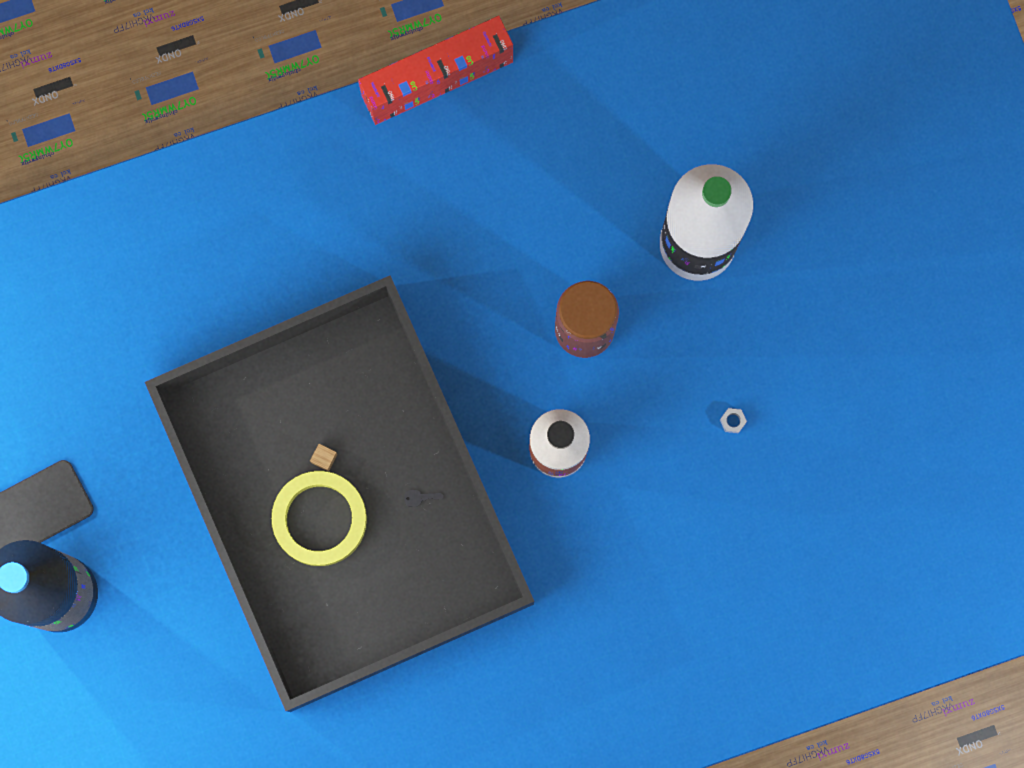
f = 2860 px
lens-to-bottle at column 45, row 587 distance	298 centimetres.
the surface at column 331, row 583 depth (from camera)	324 centimetres.
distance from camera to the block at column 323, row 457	324 centimetres.
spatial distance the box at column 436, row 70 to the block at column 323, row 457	46 centimetres.
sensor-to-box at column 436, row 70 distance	323 centimetres.
